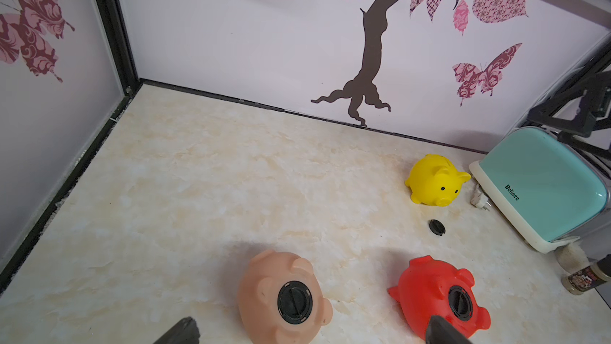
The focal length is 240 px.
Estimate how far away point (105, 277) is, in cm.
32.6
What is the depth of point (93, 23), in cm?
47.0
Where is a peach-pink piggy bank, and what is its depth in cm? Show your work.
Pixel: (282, 305)
Opposite edges: (242, 321), (318, 283)
Apparent size = sqrt((318 - 242)**2 + (321 - 283)**2) = 85 px
Actual size ~ 9.7 cm
Depth = focal length * actual size / apparent size = 240 * 9.7 / 85 = 27.4 cm
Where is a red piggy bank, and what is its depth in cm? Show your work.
Pixel: (429, 291)
Opposite edges: (403, 314), (474, 284)
Apparent size = sqrt((474 - 403)**2 + (314 - 284)**2) = 77 px
Actual size ~ 11.1 cm
Depth = focal length * actual size / apparent size = 240 * 11.1 / 77 = 34.6 cm
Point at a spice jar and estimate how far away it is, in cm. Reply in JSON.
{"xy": [582, 278], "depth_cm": 52.9}
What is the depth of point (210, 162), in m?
0.49
